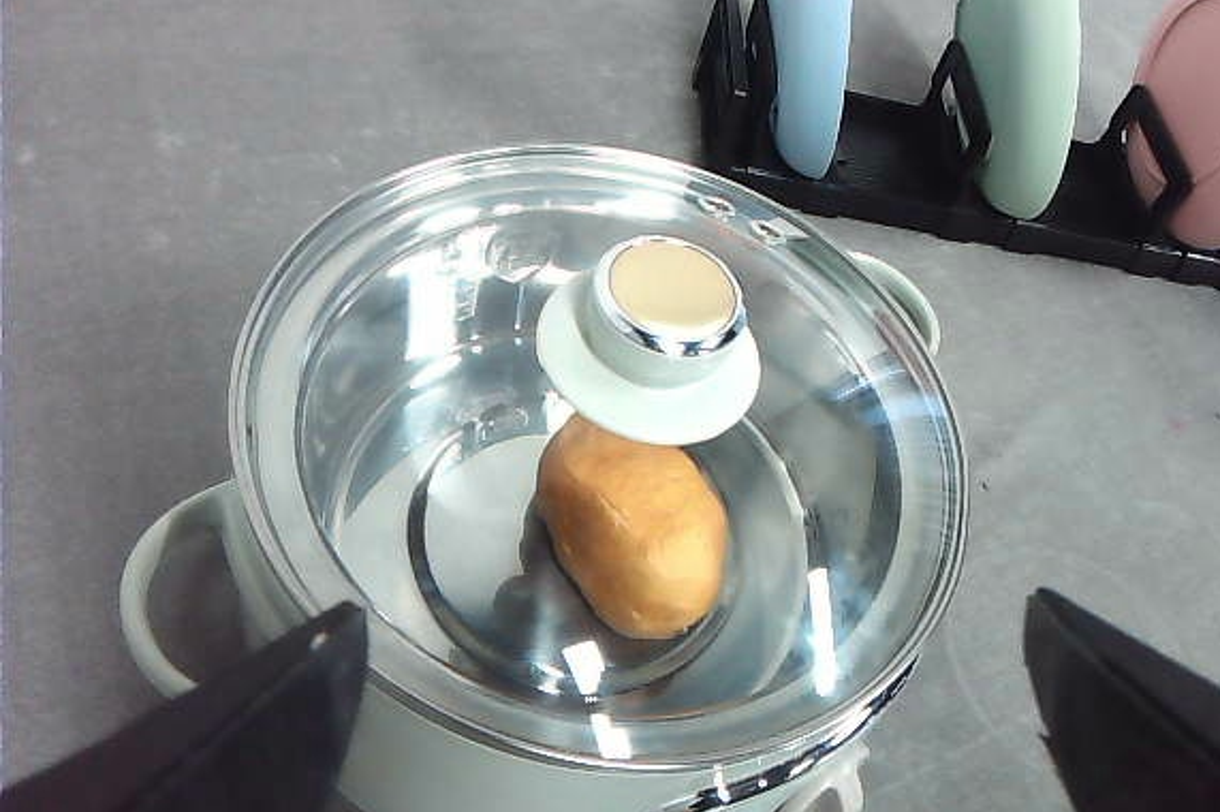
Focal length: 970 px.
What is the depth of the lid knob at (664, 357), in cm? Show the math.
True size ≈ 6.2 cm
Edge pixels: (595, 266), (720, 431)
Size in the image = √((720 − 595)² + (431 − 266)²) = 207 px
Depth = focal length × true size ÷ size in the image = 970 × 6.2 ÷ 207 = 29.1 cm
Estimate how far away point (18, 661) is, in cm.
35.9
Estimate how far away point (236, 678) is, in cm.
10.2
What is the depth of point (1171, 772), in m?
0.093
